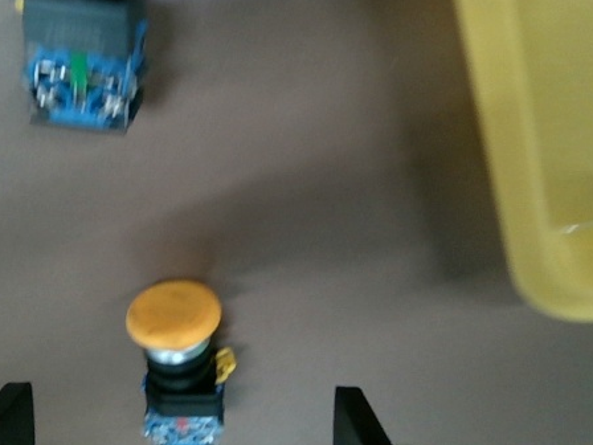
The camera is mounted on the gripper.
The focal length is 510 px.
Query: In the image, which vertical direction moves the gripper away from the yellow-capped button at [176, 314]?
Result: down
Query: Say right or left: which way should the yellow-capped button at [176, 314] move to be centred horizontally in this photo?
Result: right
